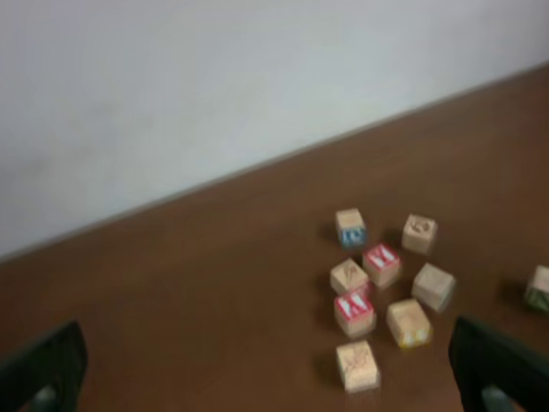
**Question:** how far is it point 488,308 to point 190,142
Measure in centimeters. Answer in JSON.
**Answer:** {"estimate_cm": 46.0}

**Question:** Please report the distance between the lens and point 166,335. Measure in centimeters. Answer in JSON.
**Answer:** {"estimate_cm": 43.1}

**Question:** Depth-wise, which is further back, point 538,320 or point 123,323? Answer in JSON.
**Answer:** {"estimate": "point 123,323"}

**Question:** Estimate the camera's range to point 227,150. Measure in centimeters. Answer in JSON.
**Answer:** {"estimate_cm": 62.1}

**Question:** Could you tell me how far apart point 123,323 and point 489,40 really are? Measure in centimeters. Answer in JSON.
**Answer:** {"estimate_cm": 77.0}

